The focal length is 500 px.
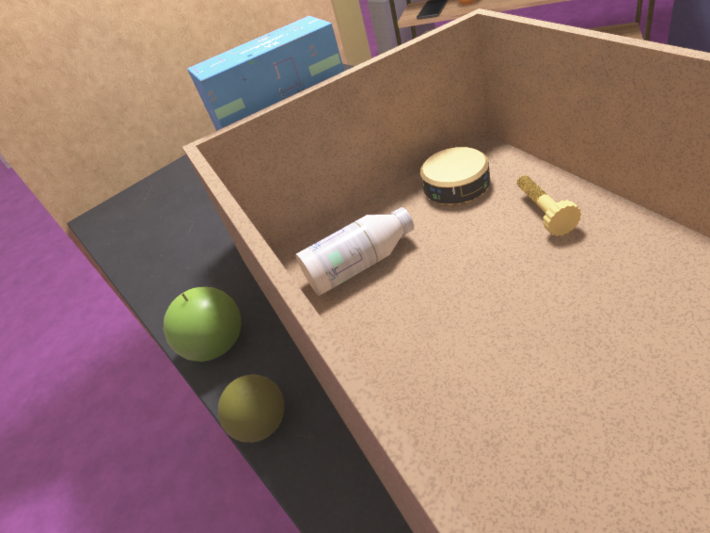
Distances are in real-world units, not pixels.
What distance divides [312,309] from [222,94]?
1.086 feet

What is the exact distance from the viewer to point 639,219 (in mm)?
518

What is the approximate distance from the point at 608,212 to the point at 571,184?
0.217 feet

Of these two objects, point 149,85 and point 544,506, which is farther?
point 149,85

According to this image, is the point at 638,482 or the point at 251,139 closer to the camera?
the point at 638,482

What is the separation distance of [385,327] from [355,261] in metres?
0.081

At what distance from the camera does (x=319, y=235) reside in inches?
25.08

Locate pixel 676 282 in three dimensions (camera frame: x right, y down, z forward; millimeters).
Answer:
(293, 15, 450)

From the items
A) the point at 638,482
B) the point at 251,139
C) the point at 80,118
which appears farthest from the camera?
the point at 80,118

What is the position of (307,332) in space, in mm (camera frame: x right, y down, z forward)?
(-28, 38, 290)

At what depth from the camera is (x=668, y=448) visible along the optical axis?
352 millimetres

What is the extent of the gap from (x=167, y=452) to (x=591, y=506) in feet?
3.612

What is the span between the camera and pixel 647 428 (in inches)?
14.39

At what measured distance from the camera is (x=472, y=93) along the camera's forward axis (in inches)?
26.07

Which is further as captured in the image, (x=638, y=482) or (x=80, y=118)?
(x=80, y=118)

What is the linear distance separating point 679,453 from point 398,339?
0.781 ft

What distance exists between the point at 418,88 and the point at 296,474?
0.462 m

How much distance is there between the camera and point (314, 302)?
0.550 metres

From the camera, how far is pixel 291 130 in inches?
22.28

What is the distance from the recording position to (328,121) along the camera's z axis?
58.2cm

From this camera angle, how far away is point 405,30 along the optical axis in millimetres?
2234

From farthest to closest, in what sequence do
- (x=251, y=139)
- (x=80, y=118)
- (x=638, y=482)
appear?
(x=80, y=118) → (x=251, y=139) → (x=638, y=482)

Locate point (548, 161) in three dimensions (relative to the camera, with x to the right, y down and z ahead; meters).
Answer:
(0.246, -0.133, 0.626)
